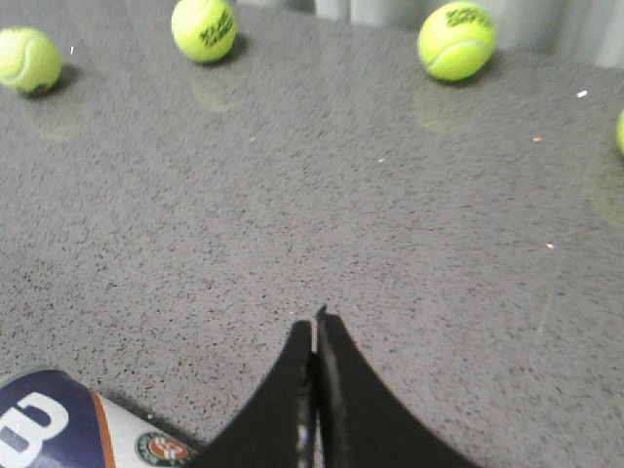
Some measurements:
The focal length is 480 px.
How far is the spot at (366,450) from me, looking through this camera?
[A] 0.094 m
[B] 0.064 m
B
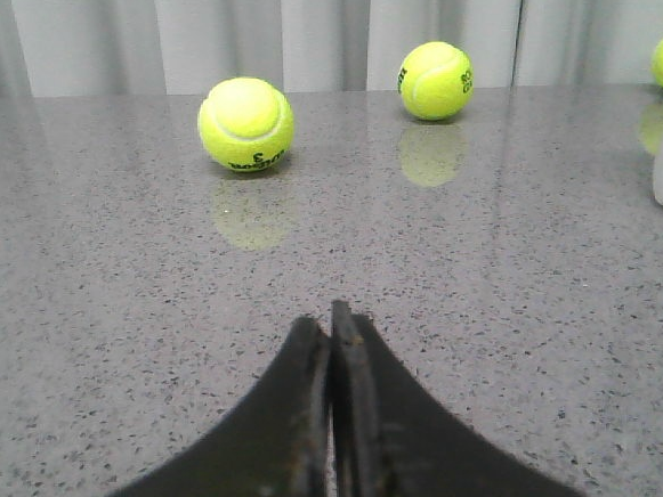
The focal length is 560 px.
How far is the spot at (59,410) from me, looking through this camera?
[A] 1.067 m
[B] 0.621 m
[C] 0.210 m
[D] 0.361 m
C
